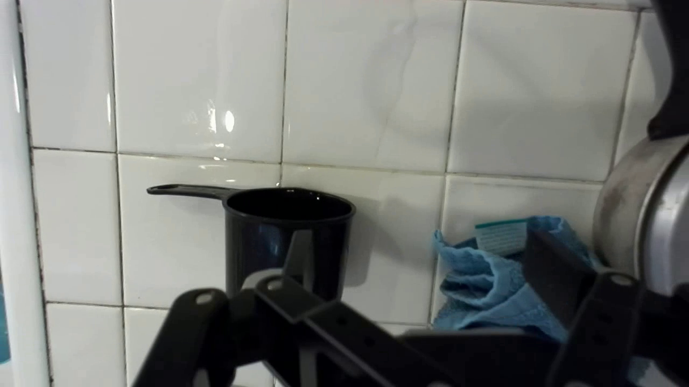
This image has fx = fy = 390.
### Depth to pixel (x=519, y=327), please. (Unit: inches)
I'd estimate 9.6 in.

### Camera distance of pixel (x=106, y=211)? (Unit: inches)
It's roughly 10.8 in from the lens.

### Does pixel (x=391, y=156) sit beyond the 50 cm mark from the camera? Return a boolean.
False

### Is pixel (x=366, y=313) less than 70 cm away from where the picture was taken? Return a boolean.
True

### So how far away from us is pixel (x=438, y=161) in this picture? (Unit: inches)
I'd estimate 10.4 in.

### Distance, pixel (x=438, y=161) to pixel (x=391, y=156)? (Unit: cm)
About 3.2 cm, straight-line.

